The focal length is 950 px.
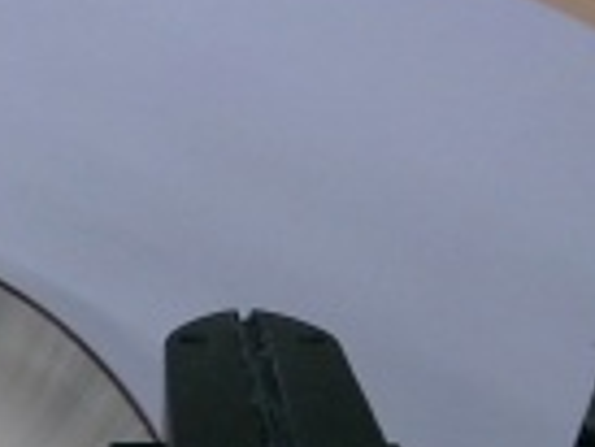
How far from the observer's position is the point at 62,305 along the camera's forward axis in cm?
23.4

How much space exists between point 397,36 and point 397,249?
8.4cm

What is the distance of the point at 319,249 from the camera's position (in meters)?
0.264

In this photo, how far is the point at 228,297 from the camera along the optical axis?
0.814ft

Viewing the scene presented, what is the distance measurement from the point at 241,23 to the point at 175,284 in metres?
0.101

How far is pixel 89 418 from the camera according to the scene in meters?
0.194

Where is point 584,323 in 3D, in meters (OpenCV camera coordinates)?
(0.078, 0.028, 0.272)

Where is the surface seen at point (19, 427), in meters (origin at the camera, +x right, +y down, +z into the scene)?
(-0.060, 0.044, 0.194)

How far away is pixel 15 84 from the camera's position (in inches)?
10.76

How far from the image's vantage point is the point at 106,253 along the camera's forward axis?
0.246 metres

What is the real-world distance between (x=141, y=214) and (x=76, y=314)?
0.120ft

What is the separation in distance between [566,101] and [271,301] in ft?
0.424

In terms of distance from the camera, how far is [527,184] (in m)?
0.296

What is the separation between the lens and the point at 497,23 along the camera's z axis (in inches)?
13.23

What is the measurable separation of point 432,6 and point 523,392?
14.2 centimetres

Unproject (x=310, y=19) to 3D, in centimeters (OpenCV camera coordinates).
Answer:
(0.3, -6.5, 31.7)

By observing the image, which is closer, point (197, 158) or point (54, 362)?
point (54, 362)

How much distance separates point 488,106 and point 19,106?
0.144 metres

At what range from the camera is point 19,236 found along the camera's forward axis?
0.243m
